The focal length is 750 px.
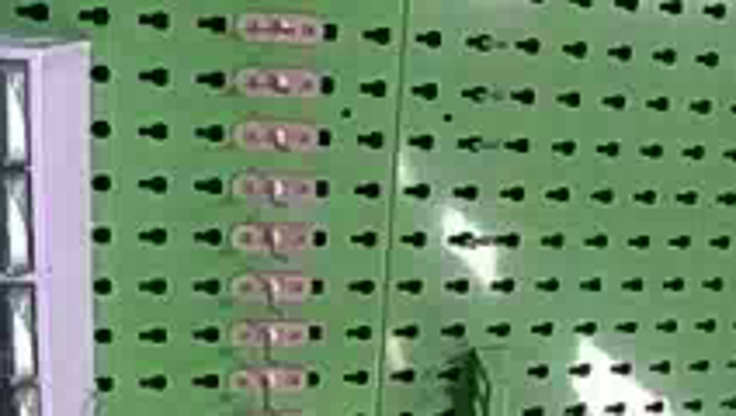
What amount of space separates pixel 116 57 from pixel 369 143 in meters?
0.243

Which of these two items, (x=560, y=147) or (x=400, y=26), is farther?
(x=560, y=147)

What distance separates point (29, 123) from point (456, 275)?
423 mm

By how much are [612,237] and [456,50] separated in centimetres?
26.5

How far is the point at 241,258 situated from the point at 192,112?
147mm

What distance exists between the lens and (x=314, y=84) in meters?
0.701

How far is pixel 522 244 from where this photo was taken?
0.772 metres

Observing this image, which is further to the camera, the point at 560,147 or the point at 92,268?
the point at 560,147

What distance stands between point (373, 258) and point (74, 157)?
28.9 cm

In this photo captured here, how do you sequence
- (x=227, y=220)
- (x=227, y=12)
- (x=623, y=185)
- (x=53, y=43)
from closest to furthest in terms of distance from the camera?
(x=53, y=43) → (x=227, y=12) → (x=227, y=220) → (x=623, y=185)

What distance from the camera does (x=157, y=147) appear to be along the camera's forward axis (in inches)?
27.49

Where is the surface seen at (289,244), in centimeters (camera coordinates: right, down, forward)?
(-7.4, 3.5, 73.9)

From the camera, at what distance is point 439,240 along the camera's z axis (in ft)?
2.493

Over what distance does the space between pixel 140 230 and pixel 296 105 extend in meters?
0.186

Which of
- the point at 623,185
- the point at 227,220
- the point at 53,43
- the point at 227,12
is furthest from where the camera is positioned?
the point at 623,185

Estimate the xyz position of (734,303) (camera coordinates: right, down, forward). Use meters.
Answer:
(0.418, 0.109, 0.828)

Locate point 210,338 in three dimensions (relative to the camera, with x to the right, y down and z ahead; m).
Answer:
(-0.156, 0.129, 0.770)

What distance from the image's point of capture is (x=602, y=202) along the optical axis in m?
0.778

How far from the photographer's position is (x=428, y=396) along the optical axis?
31.68 inches

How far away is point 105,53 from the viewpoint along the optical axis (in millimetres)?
671

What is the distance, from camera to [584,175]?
763mm

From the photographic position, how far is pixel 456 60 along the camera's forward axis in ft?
2.341
